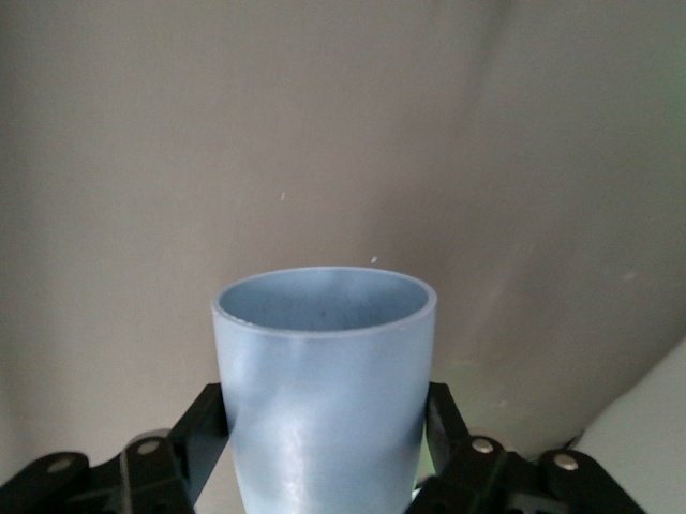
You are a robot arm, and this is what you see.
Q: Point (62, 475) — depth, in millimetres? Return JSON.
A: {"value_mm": 98}
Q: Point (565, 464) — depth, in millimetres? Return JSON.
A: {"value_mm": 99}
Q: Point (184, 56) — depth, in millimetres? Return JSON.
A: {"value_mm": 427}
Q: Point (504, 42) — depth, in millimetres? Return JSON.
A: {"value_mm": 431}
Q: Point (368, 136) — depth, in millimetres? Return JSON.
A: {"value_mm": 484}
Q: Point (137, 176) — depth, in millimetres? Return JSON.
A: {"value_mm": 500}
